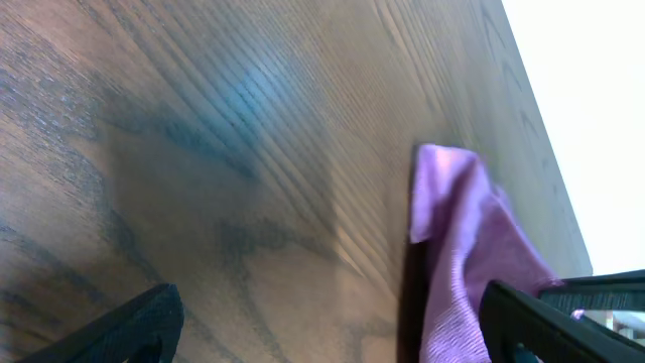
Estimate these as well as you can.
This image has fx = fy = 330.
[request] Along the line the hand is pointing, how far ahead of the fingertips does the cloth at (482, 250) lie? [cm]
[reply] ~15 cm
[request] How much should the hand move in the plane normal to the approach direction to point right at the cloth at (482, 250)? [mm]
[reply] right 132 mm / down 98 mm
